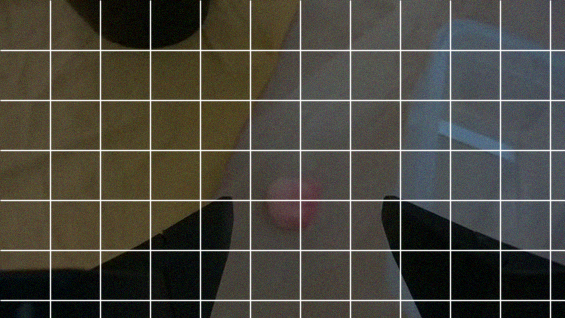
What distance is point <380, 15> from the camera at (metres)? I'd estimate 0.225 meters.
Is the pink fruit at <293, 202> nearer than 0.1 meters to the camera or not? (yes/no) no
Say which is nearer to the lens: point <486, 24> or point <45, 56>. Going with point <45, 56>.
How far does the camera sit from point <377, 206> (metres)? It's about 0.172 meters away.
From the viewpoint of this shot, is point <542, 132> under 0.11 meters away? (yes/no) no
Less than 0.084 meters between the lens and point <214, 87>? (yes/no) no
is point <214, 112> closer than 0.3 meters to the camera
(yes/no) yes
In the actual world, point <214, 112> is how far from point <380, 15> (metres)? Approximately 0.157 meters.
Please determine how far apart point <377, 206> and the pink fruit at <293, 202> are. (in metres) It's about 0.055 meters.
